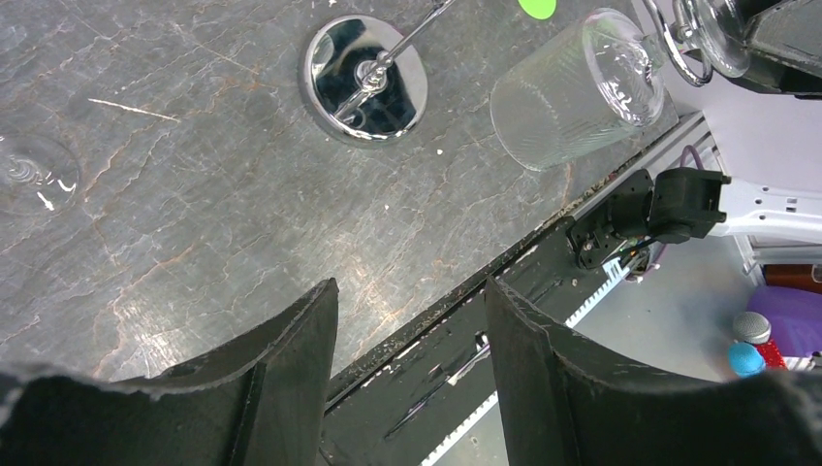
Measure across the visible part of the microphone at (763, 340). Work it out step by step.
Real span ≈ 10.0 cm
Edge pixels: (738, 316), (782, 357)
Apparent span = √((782 − 738)² + (357 − 316)²) = 60 px
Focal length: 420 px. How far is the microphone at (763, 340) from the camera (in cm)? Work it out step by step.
Distance = focal length × real span ÷ apparent span = 420 × 10.0 ÷ 60 = 70.0 cm
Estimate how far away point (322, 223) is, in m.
0.439
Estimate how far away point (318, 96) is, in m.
0.430
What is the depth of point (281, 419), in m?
0.084
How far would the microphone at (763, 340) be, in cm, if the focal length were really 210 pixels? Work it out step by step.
Distance = focal length × real span ÷ apparent span = 210 × 10.0 ÷ 60 = 35.0 cm
